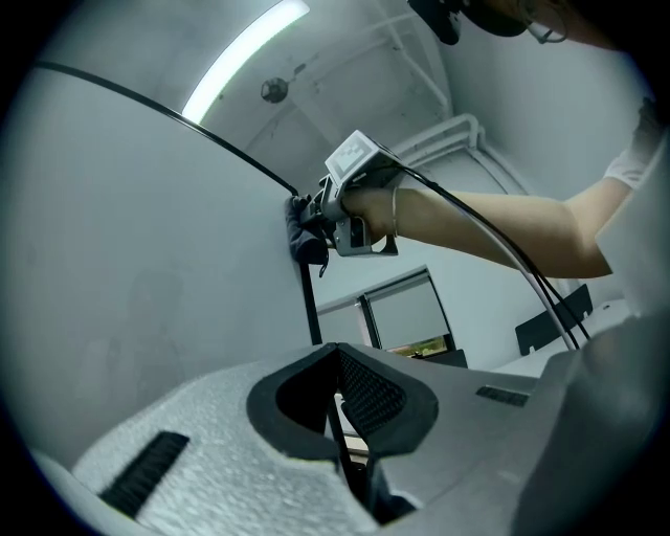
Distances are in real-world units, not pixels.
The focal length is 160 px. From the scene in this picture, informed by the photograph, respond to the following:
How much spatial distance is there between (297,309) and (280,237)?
125 millimetres

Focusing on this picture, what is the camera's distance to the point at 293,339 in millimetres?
197

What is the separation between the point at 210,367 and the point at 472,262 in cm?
166.3

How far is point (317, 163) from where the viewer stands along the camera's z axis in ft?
6.698

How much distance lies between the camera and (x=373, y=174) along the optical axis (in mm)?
176

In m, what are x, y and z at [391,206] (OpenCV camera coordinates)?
(0.065, -0.074, 0.174)

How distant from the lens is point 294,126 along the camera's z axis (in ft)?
4.967

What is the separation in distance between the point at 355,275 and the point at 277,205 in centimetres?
150.1

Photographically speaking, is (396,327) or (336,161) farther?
(396,327)

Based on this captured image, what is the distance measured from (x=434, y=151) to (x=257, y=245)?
198.8cm

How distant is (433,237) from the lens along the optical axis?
0.546 feet

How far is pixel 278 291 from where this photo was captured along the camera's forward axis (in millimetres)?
213

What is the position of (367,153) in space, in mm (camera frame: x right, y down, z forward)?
(36, -130, 152)

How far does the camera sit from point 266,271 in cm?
20.7

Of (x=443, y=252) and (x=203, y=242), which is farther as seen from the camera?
(x=443, y=252)

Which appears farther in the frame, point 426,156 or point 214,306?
point 426,156

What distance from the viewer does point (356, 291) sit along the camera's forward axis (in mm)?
1684

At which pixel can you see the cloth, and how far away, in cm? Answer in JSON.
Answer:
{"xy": [307, 232], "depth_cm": 25.5}
